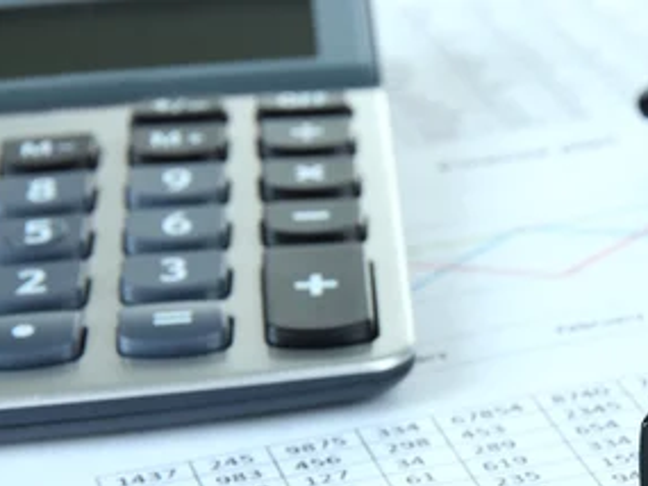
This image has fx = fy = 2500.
[request] Compute the depth of the black calculator key at (26,341) in camera coordinates.
[reply] about 0.314 metres
[request] Distance of the number key at (32,289) from the lens?
[reply] about 0.324 metres
[request] i need the depth for the plus key at (317,296)
[reply] about 0.324 metres
[request] Give the depth of the point at (98,230) relative to the camera.
[reply] about 0.340 metres
[request] How far from the camera would you say the point at (608,176) is?
[reply] about 0.393 metres
[request] How far is the point at (180,19) from me, looking through this camera?
[reply] about 0.379 metres
[request] Determine whether the point at (317,200) is located at a distance greater than 0.7 metres from the camera. Reply YES or NO.
[reply] NO
[request] The black calculator key at (26,341) and the number key at (32,289): distance?
[reply] about 0.012 metres
